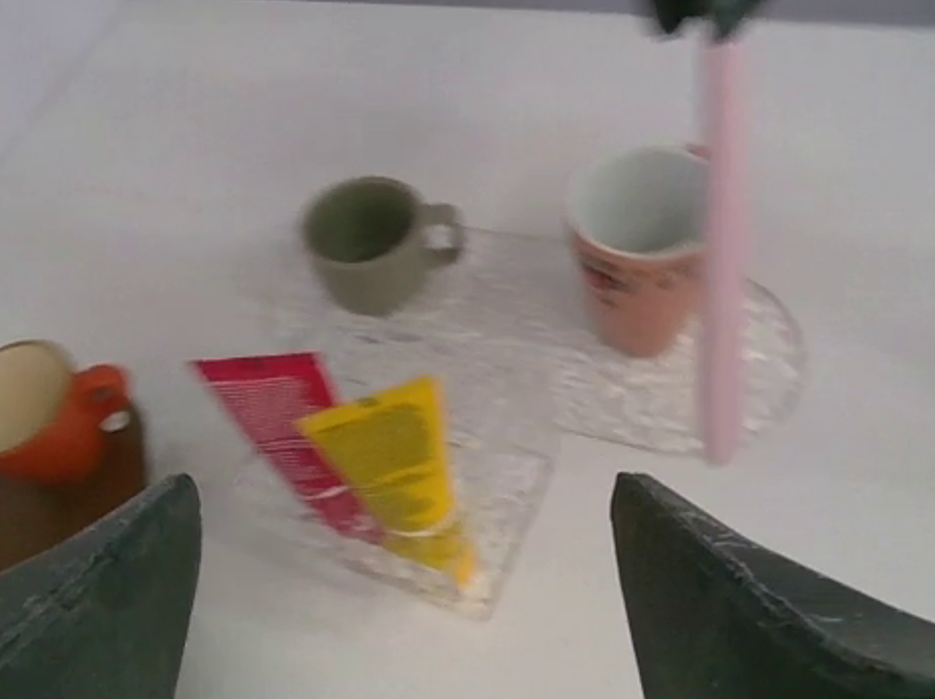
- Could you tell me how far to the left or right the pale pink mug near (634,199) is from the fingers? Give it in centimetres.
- About 10.4 centimetres right, I think.
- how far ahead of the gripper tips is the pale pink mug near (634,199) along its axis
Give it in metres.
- Still 0.246 metres.
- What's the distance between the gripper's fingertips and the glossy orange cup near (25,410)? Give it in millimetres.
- Around 319 millimetres to the glossy orange cup near (25,410).
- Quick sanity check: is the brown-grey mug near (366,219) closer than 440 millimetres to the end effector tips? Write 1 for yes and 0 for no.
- 1
